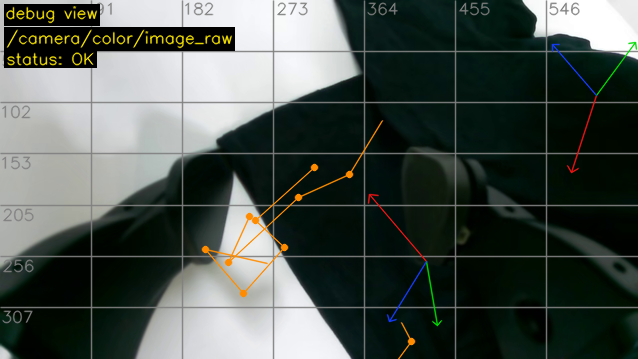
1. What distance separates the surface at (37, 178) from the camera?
I'd say 110mm.
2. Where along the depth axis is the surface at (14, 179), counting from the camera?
Roughly 107mm.
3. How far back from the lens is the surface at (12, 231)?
It's roughly 104mm from the lens.
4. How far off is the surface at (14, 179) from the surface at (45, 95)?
Around 38mm, point to point.
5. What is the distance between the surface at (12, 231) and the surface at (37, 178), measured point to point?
Looks like 22mm.
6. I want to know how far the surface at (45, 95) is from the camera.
The camera is 115mm from the surface at (45, 95).
